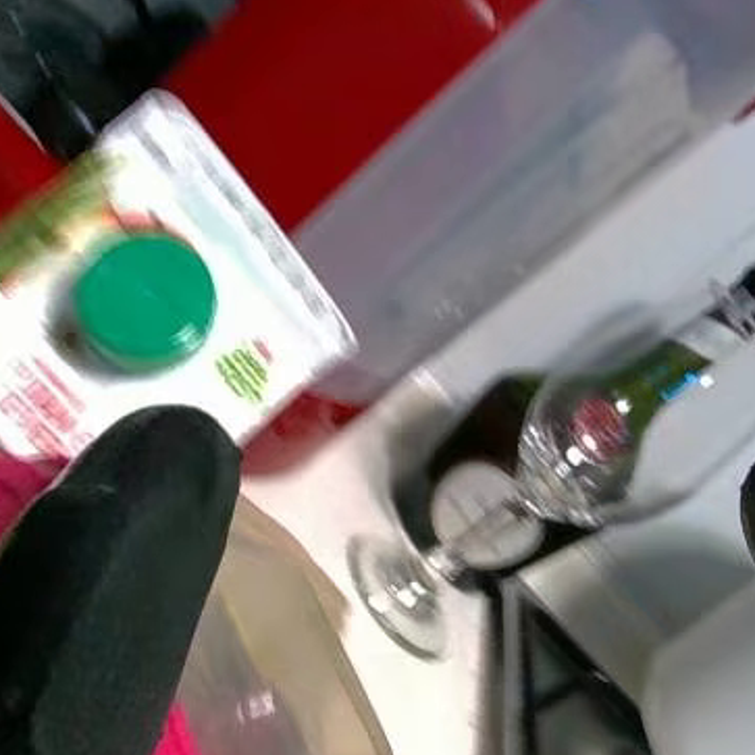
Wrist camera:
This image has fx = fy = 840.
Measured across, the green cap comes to 2.7 cm.
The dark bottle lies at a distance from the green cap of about 27.4 cm.
